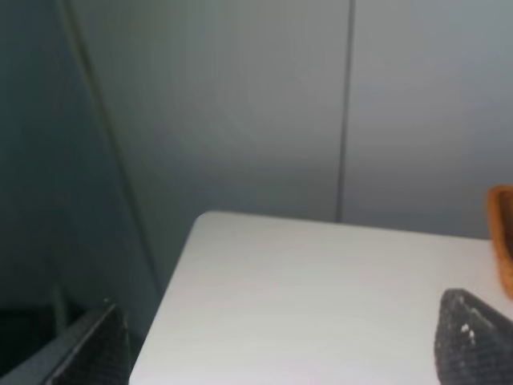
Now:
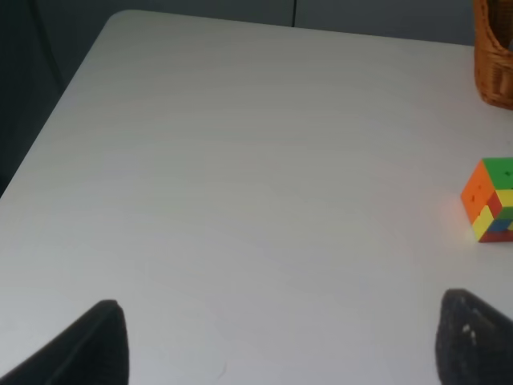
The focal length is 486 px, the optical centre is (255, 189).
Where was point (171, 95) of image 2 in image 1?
[244, 289]
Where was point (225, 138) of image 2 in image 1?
[287, 332]
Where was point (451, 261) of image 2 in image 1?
out of view
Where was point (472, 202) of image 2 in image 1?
out of view
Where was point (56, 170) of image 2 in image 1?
[158, 363]
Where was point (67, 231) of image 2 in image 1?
out of view
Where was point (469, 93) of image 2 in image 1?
[491, 287]
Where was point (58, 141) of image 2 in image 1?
[159, 335]
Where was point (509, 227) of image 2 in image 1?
out of view
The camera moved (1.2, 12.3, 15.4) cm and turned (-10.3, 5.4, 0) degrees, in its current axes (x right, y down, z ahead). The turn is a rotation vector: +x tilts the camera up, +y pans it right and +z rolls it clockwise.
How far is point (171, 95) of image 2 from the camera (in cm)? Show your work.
In image 1: (244, 289)
Lens distortion: small
With the camera's turn undone = (244, 289) rotated by (10.3, -5.4, 0) degrees = (199, 201)
Parallax in y = 201 - 95 = 106 px
Pixels from centre = 201 - 189 = 12 px
Depth = (focal length * move down - pixels from centre * move ahead) / parallax = (486 * 12.3 - 12 * 15.4) / 106 = (5977.8 - 184.8) / 106 = 5793 / 106 = 54.7 cm
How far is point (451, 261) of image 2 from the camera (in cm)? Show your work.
In image 1: out of view, so can't triangulate
Estimated depth ≈ 43.3 cm
